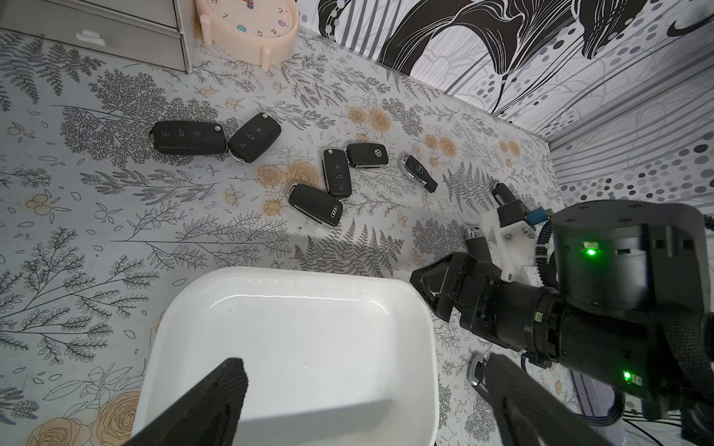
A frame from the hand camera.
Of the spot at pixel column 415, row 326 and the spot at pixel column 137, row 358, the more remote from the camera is the spot at pixel column 415, row 326.
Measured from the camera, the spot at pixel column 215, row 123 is 11.2 inches away.
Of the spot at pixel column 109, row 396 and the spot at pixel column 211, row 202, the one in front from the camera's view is the spot at pixel column 109, row 396.
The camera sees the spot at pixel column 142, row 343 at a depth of 8.6 inches.
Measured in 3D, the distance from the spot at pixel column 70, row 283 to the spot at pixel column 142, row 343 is 2.9 inches.
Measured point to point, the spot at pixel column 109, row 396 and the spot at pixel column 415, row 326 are 11.3 inches apart.
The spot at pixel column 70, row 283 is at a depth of 8.3 inches.
